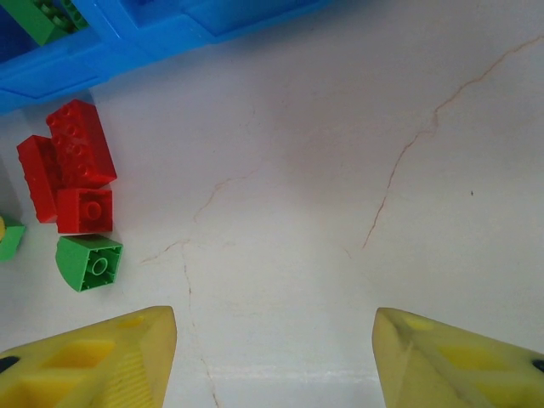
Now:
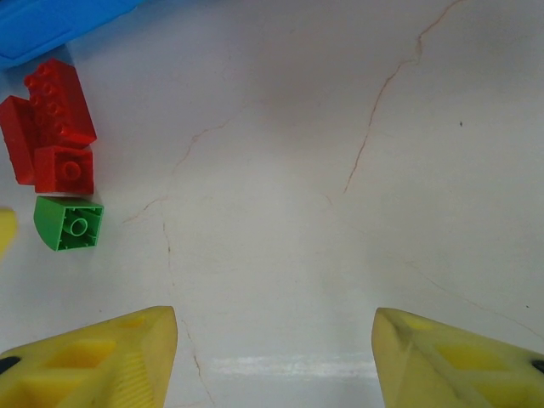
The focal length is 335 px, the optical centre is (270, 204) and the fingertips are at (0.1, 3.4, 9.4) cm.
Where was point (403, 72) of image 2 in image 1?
[420, 142]
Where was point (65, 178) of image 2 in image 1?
[87, 218]
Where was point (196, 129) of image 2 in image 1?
[219, 178]
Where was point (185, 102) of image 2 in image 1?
[209, 150]
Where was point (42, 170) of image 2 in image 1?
[66, 211]
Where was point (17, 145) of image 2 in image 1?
[39, 184]
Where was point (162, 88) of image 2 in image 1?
[186, 135]
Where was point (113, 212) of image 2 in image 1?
[133, 250]
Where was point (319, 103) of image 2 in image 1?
[340, 163]
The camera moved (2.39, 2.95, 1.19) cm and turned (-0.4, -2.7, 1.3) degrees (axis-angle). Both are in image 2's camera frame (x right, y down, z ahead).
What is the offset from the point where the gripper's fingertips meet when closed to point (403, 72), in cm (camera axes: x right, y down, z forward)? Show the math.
Match in image 1: (420, 142)
Lens distortion: small
With the camera's turn undone = (420, 142) rotated by (0.4, 2.7, -1.3) degrees = (438, 134)
Disparity in y = 134 − 72 = 62 px
Pixels from centre = 134 − 204 = -70 px
Depth = (focal length × move down − pixels from centre × move ahead) / disparity = (335 × 2.95 − (-70) × 1.19) / 62 = (988.25 − (-83.3)) / 62 = 1071.55 / 62 = 17.3 cm
Right of the camera = (x − centre x) × depth / focal length = (403 − 270) × 17.3 / 335 = 6.9 cm
Down from the camera = (y − centre y) × depth / focal length = (72 − 204) × 17.3 / 335 = -6.8 cm
Offset = (right, down, depth) − fingertips = (6.9, -6.8, 17.3) − (0.1, 3.4, 9.4) = (6.8, -10.2, 7.9) cm
Is that point where the fingertips would close? no
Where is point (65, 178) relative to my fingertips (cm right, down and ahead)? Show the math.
Match in image 1: (87, 218)
Lens distortion: small
With the camera's turn undone = (87, 218) rotated by (0.4, 2.7, -1.3) degrees = (107, 219)
Disparity in x = 107 − 65 = 42 px
Pixels from centre = 107 − 270 = -163 px
Depth = (focal length × move right − pixels from centre × move ahead) / disparity = (335 × 2.39 − (-163) × 1.19) / 42 = (800.65 − (-193.97)) / 42 = 994.62 / 42 = 23.7 cm
Right of the camera ≈ -14.7 cm
Down from the camera ≈ -1.9 cm
Offset = (right, down, depth) − fingertips = (-14.7, -1.9, 23.7) − (0.1, 3.4, 9.4) = (-14.8, -5.3, 14.3) cm
Is that point where the fingertips would close? no
